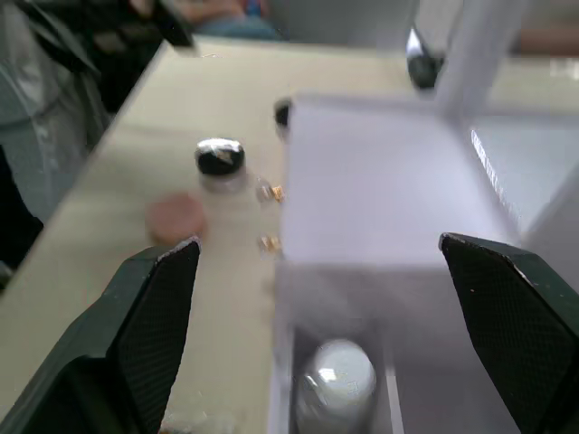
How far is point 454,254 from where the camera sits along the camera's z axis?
0.10 meters

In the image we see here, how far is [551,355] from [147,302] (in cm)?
7.2

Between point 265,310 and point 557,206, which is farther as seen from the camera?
point 265,310

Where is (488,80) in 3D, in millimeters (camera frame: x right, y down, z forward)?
(142, -95, 257)

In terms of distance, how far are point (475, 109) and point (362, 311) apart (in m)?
0.17

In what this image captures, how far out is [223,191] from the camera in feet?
1.17

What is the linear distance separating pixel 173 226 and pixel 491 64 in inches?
10.82

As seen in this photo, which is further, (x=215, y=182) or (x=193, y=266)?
(x=215, y=182)

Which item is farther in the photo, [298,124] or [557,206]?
[298,124]

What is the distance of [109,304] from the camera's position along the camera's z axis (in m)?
0.06

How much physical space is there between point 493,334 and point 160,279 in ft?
0.24

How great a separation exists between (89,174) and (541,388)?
403mm

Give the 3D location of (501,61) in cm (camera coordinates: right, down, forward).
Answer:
(14.7, -10.6, 24.9)

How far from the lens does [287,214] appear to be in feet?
0.60

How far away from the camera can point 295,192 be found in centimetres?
19.5

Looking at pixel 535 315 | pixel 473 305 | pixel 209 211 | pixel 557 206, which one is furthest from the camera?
pixel 209 211

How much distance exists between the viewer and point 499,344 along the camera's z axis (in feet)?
0.25

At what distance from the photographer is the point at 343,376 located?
0.454 ft

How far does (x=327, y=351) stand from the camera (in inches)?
5.78

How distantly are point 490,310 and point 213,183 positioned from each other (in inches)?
12.33

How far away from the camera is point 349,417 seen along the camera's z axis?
137 mm

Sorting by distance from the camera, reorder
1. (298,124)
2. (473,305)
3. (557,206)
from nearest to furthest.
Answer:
(473,305) < (557,206) < (298,124)

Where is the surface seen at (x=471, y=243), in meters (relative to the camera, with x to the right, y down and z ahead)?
(0.044, 0.008, 0.088)
